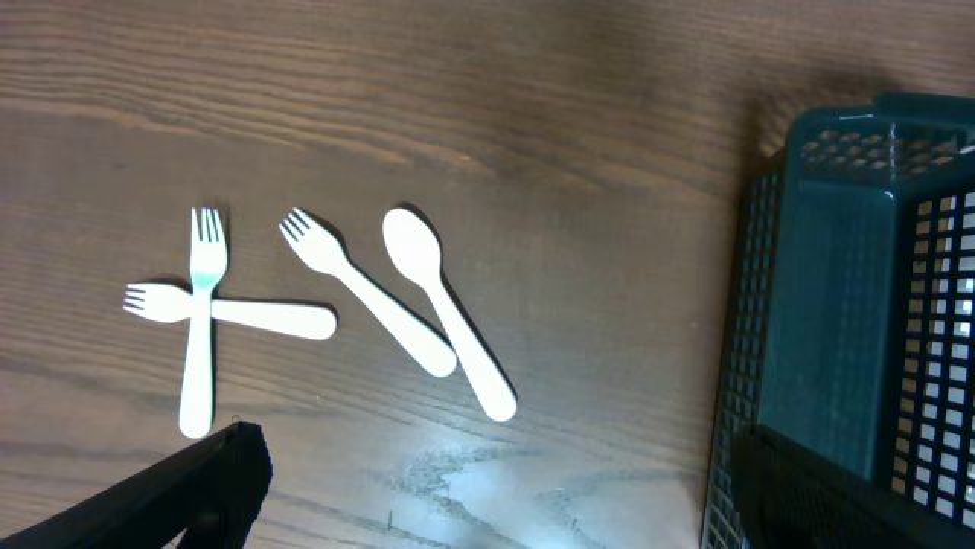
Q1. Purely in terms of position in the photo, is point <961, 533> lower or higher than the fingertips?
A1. Point <961, 533> is lower in the photo.

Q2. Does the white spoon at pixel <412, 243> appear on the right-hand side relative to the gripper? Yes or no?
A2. No.

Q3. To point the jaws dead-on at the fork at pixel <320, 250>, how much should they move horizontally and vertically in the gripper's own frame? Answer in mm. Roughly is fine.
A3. In the gripper's own frame, pointing the fingers straight at the fork at pixel <320, 250> calls for a shift of 119 millimetres left and 65 millimetres down.

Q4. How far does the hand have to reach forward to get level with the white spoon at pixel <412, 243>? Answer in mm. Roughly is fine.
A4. Looks like 247 millimetres.

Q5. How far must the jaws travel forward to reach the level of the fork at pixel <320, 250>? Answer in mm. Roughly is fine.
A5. It's 248 millimetres.

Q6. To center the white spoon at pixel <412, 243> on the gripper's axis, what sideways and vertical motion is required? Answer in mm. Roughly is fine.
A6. The in-plane displacement from the gripper axis to the white spoon at pixel <412, 243> amounts to 55 millimetres left and 59 millimetres down.

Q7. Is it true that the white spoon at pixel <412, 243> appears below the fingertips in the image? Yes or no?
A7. No.

